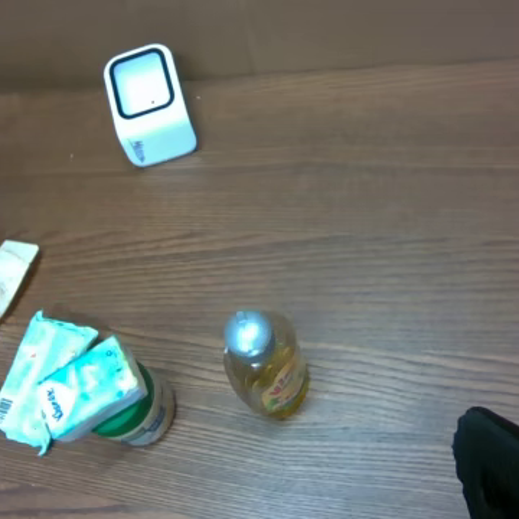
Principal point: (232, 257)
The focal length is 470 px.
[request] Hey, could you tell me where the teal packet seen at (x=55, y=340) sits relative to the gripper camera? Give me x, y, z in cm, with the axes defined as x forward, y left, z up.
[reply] [47.6, 18.0, -8.6]
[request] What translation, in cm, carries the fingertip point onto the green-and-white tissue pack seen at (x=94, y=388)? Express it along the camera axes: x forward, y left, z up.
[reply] [26.0, 10.4, -6.5]
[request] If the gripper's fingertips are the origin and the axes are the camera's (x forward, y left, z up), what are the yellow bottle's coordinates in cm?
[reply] [21.0, -2.0, -3.3]
